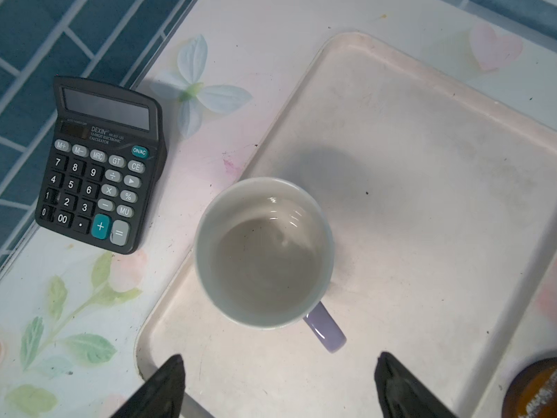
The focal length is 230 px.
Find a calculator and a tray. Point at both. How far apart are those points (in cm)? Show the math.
Calculator: pixel (108, 154), depth ~ 23.6 cm
Tray: pixel (446, 186), depth ~ 22.7 cm
Offset across the image ~ 33.6 cm
Depth offset = 23.6 - 22.7 = 0.9 cm
Straight-line distance = sqrt(offset across the image**2 + depth offset**2) = sqrt(33.6**2 + 0.9**2) = 33.6 cm
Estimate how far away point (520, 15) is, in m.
0.256
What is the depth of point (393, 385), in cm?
8.0
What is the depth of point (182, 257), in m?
0.239
